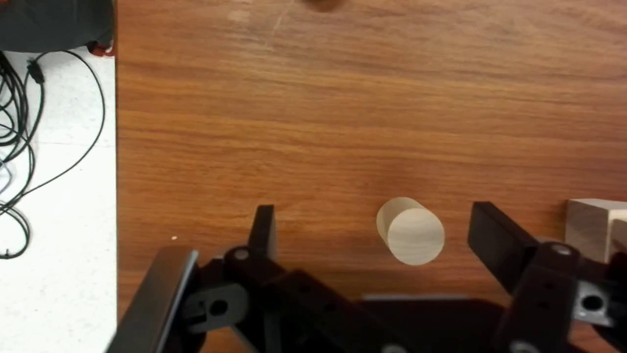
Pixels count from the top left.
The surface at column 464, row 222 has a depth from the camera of 217 mm.
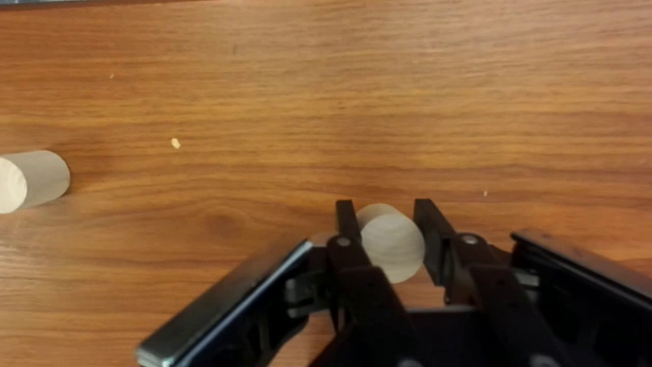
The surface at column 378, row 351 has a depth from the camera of 73 mm.
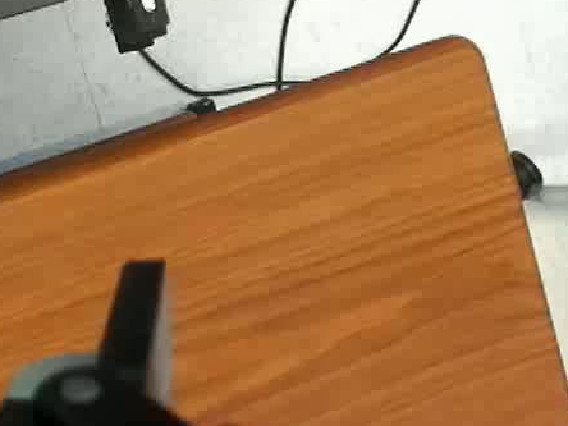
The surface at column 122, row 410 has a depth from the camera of 110 mm.
